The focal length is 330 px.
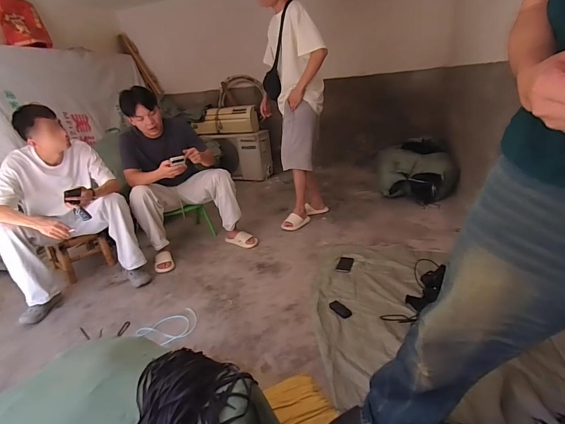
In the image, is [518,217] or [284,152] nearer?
[518,217]

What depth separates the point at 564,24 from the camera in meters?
0.422

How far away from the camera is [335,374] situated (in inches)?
46.83

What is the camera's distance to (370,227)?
2330 mm

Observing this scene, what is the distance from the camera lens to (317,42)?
198.0 cm

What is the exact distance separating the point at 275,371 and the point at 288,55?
1837 mm

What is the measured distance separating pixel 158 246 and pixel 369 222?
1465 mm

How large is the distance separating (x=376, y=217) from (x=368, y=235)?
0.773 feet

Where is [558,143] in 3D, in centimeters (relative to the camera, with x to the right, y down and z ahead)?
(35.7, -8.8, 42.5)

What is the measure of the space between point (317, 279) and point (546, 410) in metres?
0.974

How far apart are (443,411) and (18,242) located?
1.846m

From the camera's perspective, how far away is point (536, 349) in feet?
4.075

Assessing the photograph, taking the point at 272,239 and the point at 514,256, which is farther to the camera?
the point at 272,239

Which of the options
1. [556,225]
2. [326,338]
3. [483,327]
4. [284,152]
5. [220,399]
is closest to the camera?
[556,225]

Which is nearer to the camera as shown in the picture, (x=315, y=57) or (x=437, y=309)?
(x=437, y=309)

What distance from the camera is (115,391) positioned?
0.736 metres

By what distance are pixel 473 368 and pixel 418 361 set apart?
0.375 feet

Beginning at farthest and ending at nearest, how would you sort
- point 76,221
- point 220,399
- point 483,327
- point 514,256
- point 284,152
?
point 284,152 > point 76,221 > point 220,399 > point 483,327 > point 514,256

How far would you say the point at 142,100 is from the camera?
1822mm

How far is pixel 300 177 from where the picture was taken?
235.8 centimetres

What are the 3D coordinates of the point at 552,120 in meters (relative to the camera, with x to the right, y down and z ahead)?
(0.275, -0.093, 0.334)

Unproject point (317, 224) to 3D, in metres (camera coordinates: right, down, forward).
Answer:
(0.270, 0.096, 2.552)

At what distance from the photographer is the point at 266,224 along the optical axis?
264.4cm
